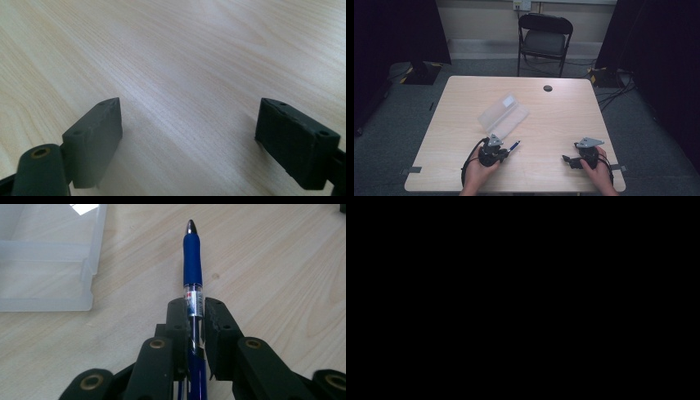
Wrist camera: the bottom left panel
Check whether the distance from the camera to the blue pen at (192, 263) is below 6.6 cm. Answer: No
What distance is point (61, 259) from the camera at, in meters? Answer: Around 0.147 m.
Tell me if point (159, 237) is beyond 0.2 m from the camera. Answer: No
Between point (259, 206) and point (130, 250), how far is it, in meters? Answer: Around 0.148 m, point to point.
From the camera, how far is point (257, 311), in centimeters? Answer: Approximately 14.6 cm.
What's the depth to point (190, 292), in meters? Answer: 0.104 m from the camera.
